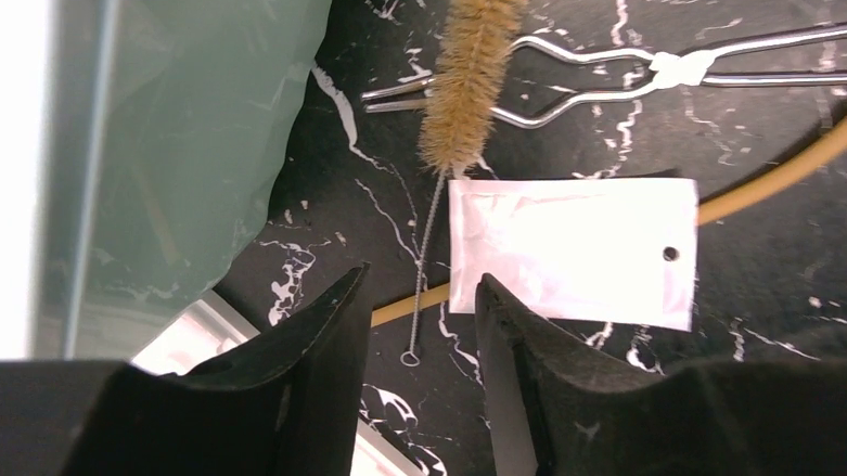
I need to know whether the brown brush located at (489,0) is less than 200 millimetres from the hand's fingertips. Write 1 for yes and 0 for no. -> 1
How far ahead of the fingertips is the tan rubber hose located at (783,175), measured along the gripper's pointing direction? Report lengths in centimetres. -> 4.1
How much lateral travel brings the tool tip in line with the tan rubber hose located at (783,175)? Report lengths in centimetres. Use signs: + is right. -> 13.3
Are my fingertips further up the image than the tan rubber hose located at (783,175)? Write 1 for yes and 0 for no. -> 0
